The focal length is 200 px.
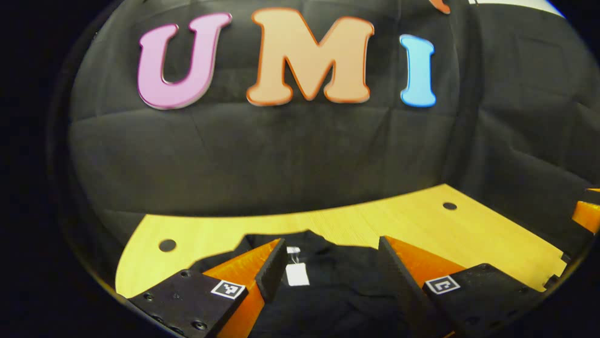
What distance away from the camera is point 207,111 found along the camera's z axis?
1.408 feet

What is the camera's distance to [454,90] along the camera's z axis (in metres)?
0.44

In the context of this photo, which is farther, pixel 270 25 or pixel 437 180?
pixel 437 180

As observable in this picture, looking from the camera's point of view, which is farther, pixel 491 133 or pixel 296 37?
pixel 491 133

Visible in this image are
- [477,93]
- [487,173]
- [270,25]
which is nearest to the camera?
[270,25]

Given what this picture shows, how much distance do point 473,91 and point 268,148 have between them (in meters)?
0.72

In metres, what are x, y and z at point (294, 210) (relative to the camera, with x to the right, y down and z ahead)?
(-0.018, 0.144, 0.573)

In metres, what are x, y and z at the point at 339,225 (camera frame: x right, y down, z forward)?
(0.099, 0.172, 0.484)

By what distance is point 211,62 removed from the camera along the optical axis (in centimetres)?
37.7

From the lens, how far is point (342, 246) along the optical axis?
1.279 ft

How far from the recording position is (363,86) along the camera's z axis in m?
0.45

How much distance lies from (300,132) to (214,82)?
0.27 metres

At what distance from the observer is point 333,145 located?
0.52m

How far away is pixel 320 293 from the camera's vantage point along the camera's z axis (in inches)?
10.21

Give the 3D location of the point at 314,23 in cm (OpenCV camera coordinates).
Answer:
(1.8, -42.0, 36.2)

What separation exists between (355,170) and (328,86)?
28.8 centimetres

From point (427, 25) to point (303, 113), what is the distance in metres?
0.56

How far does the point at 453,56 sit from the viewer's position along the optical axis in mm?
377

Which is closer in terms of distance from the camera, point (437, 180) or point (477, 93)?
point (477, 93)

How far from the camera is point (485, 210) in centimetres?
43.6

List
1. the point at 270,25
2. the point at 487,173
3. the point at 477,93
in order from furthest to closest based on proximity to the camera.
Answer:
the point at 487,173, the point at 477,93, the point at 270,25

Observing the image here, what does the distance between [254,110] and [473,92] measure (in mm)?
722

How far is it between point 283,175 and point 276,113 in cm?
18.8
